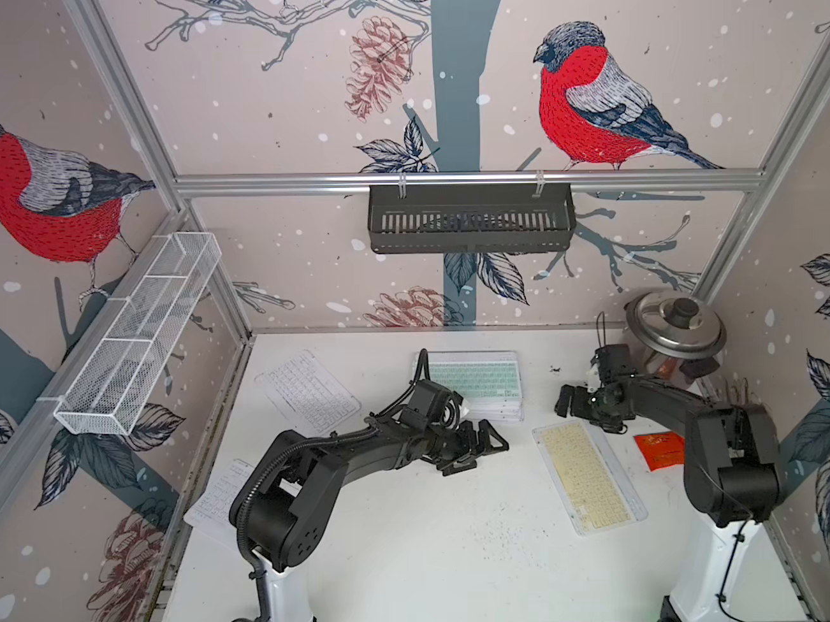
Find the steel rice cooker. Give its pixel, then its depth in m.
(672, 327), 0.966 m
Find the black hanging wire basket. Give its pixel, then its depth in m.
(444, 224), 1.067 m
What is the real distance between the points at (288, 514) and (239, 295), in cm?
85.2
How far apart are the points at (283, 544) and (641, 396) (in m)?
0.558
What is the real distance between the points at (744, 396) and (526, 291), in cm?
54.8
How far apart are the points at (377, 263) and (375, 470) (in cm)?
61.8
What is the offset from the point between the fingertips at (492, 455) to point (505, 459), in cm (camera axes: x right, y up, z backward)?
3.7, -2.3, -8.0
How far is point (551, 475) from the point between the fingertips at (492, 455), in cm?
15.3
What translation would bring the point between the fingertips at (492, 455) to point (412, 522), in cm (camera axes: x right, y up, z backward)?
-15.6, -13.0, 0.5
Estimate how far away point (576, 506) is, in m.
0.914
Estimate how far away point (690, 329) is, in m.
0.996
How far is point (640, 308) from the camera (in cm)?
101.4
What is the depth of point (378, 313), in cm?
124.8
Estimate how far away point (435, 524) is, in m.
0.901
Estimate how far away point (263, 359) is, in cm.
118.2
